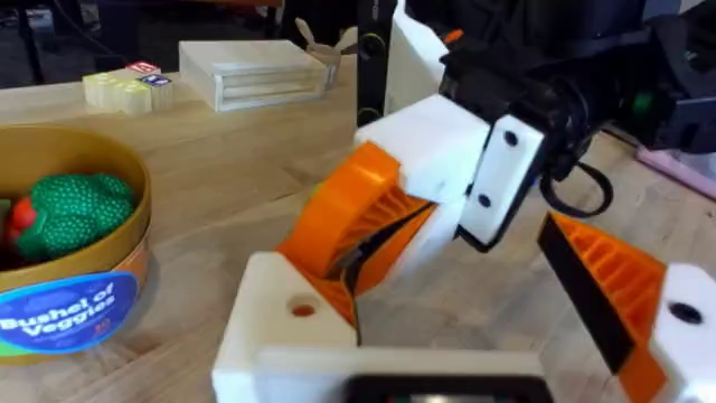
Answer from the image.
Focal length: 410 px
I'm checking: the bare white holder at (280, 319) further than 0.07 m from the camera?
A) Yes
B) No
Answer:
A) Yes
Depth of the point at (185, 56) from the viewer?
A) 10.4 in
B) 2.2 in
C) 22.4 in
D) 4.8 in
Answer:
C) 22.4 in
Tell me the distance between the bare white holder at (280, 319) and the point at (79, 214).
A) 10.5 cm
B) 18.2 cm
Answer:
B) 18.2 cm
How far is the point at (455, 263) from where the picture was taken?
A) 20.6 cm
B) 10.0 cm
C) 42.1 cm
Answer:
C) 42.1 cm
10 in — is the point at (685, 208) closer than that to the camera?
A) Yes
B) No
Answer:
B) No
